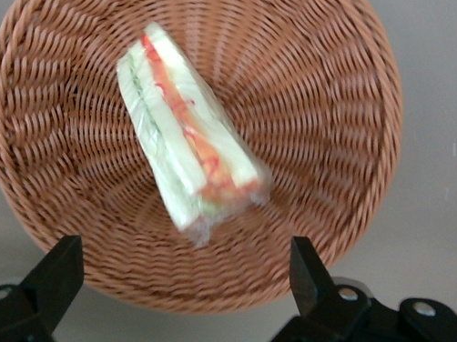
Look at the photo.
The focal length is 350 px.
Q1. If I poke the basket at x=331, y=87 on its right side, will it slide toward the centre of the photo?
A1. yes

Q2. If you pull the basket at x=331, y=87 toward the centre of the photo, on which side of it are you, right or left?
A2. left

